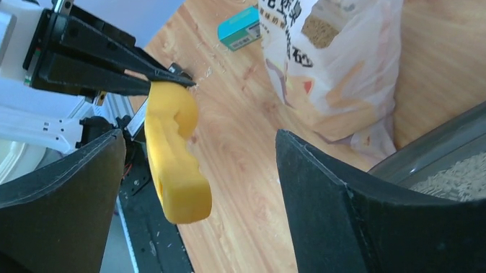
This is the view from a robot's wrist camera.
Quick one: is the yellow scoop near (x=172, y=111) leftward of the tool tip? Yes
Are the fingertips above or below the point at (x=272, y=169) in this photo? Above
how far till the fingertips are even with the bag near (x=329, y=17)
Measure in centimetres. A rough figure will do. 15 centimetres
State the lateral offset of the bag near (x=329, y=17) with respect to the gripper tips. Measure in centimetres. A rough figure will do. 12 centimetres right
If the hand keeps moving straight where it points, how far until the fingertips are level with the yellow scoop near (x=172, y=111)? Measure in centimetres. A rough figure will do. 7 centimetres
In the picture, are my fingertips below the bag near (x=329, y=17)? Yes
